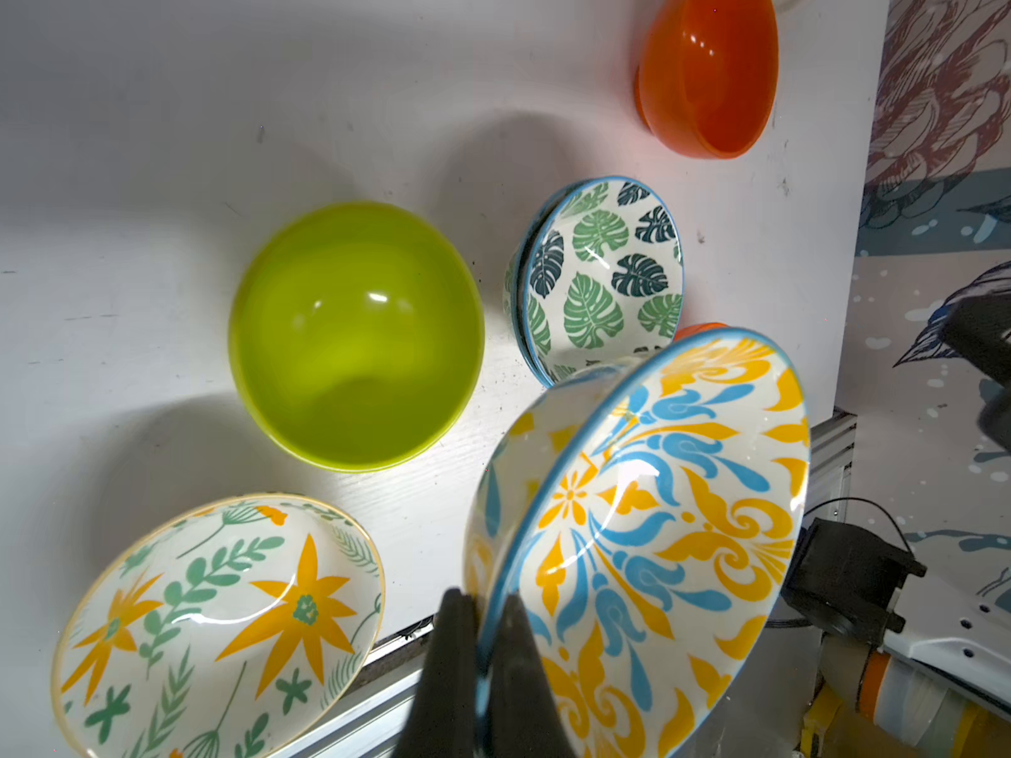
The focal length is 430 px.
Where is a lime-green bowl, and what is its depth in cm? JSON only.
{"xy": [356, 336], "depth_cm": 22.6}
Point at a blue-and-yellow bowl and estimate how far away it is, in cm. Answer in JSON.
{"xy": [662, 525], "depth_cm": 15.8}
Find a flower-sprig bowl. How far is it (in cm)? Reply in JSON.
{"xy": [217, 630], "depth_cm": 21.6}
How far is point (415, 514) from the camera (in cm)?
27.5
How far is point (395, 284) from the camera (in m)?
0.218
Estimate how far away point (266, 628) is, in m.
0.226
